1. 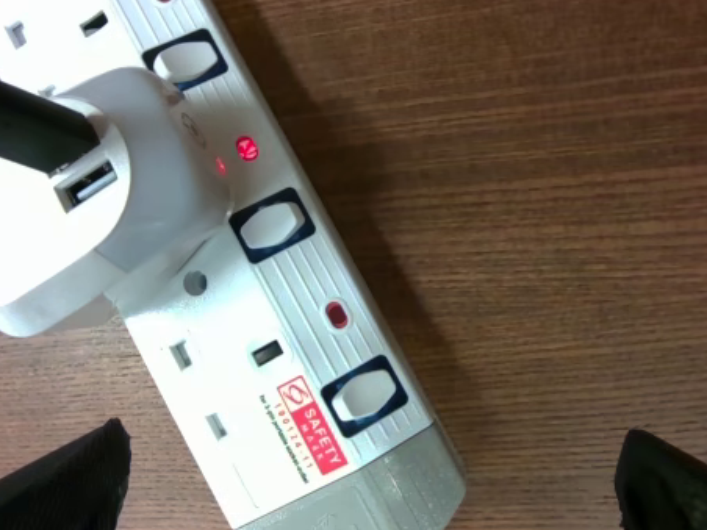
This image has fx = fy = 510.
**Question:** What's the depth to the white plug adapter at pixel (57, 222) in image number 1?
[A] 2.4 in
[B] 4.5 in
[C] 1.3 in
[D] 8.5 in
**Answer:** [B] 4.5 in

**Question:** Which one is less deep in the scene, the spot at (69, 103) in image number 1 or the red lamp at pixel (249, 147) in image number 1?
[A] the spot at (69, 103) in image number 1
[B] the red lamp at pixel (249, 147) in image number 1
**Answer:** [A] the spot at (69, 103) in image number 1

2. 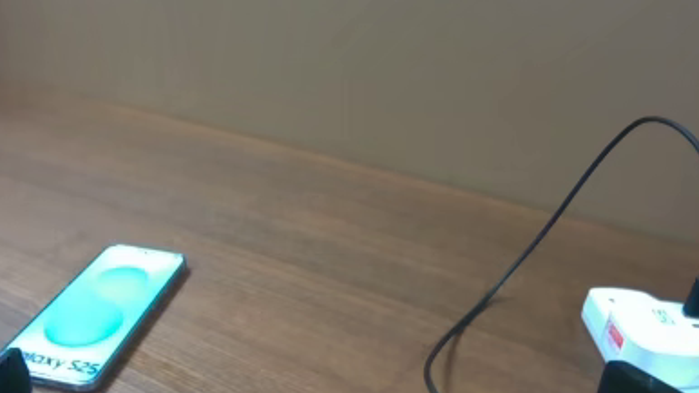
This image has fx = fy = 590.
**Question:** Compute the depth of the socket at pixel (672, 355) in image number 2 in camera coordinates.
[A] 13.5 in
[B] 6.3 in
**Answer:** [A] 13.5 in

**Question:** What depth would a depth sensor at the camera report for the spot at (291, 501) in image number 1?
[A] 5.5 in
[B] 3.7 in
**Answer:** [A] 5.5 in

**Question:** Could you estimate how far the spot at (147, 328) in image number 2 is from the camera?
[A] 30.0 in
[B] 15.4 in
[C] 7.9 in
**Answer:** [B] 15.4 in

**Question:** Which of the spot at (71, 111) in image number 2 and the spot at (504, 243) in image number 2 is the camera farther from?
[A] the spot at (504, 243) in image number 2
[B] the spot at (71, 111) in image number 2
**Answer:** [B] the spot at (71, 111) in image number 2

